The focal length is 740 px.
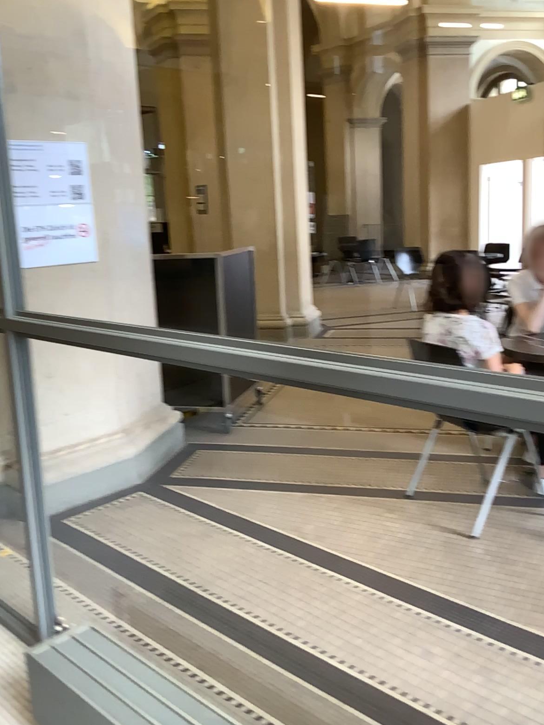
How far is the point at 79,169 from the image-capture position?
12.3ft

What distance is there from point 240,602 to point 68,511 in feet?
4.32

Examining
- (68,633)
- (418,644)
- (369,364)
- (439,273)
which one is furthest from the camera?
(439,273)

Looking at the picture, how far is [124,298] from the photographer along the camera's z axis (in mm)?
4149

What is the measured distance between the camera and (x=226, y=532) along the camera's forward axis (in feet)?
11.2

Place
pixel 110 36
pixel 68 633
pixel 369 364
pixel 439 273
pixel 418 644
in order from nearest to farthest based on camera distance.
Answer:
pixel 369 364
pixel 68 633
pixel 418 644
pixel 439 273
pixel 110 36

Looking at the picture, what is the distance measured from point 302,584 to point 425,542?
616 mm

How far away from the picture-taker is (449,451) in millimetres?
4342

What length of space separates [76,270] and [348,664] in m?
2.35

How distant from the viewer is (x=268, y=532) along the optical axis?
3.40 metres

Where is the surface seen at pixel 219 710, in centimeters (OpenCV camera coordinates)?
(-13, 84, 183)

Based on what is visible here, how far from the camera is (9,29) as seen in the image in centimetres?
337

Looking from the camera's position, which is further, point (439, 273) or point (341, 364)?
point (439, 273)

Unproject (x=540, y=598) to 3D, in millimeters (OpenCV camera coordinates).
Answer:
(972, 854, 2729)

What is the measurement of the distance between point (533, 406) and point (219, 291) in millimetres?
3853

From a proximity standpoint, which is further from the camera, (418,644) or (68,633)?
(418,644)

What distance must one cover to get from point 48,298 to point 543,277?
261 centimetres

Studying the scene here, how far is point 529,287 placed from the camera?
13.2ft

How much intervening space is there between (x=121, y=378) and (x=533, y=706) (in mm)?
2691

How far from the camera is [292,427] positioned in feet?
16.0

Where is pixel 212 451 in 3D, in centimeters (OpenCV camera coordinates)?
(-36, 54, 450)

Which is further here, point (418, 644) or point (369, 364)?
point (418, 644)

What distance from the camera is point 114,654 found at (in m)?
1.99
